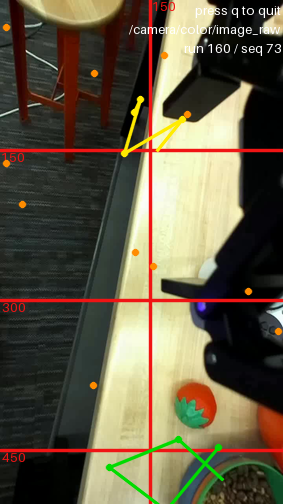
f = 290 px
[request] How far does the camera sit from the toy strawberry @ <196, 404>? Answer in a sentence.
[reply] The depth of the toy strawberry @ <196, 404> is 1.1 ft.
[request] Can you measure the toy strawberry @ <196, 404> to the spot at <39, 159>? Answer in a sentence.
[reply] The actual distance between the toy strawberry @ <196, 404> and the spot at <39, 159> is close to 4.4 ft.
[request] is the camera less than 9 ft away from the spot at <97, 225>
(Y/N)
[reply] Y
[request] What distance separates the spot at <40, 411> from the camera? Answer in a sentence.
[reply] Along the camera's viewing axis, the spot at <40, 411> is 4.0 ft out.
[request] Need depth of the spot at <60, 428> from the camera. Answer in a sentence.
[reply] The distance from the camera to the spot at <60, 428> is 4.0 ft.
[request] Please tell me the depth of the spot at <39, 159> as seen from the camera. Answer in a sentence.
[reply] The scene depth at the spot at <39, 159> is 4.5 ft.
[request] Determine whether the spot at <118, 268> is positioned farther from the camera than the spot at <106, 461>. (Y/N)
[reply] Y
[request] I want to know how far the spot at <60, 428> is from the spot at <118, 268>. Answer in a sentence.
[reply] Taking depth into account, the spot at <60, 428> and the spot at <118, 268> are 2.3 ft apart.
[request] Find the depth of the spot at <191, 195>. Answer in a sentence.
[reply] The spot at <191, 195> sits 1.3 ft from the camera.
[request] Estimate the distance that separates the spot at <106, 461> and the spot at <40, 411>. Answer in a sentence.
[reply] The real-world distance between the spot at <106, 461> and the spot at <40, 411> is approximately 3.5 ft.
